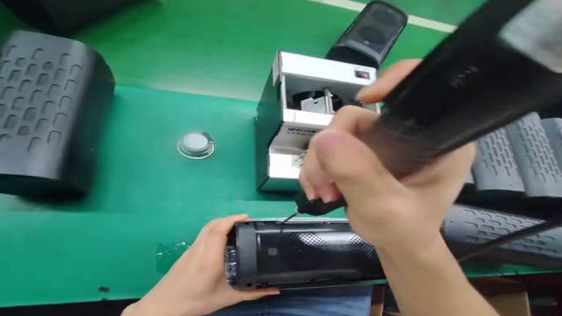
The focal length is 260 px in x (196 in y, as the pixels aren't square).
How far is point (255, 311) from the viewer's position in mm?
408

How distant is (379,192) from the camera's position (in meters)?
0.12

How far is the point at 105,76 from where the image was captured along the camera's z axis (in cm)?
36.7

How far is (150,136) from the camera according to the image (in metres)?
0.39

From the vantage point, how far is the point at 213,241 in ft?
0.85

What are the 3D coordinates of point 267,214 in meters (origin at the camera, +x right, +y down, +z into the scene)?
(-0.019, 0.104, 0.355)

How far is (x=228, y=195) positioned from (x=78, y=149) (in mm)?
189

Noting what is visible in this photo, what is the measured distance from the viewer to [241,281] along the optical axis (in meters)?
0.23

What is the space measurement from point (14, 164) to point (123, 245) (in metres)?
0.15

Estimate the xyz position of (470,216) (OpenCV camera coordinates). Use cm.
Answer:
(25.3, 10.2, 34.0)

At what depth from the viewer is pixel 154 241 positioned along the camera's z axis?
0.30 meters

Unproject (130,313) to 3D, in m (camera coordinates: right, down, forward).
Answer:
(-0.155, 0.209, 0.231)

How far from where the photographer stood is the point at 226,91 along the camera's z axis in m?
0.49

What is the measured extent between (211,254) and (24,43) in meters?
0.35

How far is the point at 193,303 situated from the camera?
23.1cm
